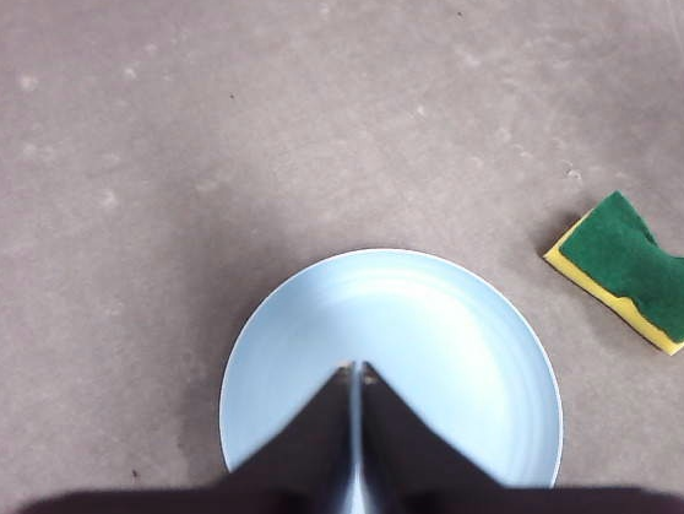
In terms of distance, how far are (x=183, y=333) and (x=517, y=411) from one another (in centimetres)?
22.3

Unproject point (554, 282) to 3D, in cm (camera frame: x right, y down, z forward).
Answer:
(15.3, 1.9, 39.7)

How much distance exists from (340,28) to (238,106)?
4.97 inches

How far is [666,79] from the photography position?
49.3 centimetres

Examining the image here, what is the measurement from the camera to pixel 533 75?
491 millimetres

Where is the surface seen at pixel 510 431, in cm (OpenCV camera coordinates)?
(10.4, 10.8, 34.1)

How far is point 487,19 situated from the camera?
52.3 cm

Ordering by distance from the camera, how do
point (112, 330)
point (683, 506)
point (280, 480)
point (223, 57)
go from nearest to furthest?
point (683, 506) < point (280, 480) < point (112, 330) < point (223, 57)

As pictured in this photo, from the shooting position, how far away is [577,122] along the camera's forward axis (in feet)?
1.53

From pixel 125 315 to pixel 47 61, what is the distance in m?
0.25

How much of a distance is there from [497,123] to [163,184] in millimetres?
273

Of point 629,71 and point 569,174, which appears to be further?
point 629,71

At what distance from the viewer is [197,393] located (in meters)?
0.35

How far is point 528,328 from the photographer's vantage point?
35.9 centimetres

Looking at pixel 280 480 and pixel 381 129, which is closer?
pixel 280 480

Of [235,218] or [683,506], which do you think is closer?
[683,506]

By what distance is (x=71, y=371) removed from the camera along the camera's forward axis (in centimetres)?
36.0

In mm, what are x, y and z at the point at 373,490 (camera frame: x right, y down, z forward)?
(6, 42, 100)

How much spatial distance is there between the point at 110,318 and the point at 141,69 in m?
0.23

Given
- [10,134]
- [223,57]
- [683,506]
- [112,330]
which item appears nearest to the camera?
[683,506]

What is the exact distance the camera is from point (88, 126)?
1.485ft

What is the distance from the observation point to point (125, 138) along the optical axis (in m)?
0.45

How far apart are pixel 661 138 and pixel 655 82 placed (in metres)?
0.06
